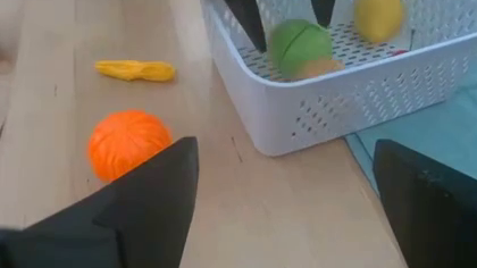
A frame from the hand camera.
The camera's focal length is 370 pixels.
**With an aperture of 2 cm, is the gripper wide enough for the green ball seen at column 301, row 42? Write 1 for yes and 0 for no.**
0

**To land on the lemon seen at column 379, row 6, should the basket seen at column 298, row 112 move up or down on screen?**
Up

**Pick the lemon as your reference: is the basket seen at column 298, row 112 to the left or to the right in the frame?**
Left

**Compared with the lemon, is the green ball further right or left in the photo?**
Left

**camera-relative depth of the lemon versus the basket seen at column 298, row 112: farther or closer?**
Farther

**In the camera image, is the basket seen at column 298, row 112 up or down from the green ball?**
Down

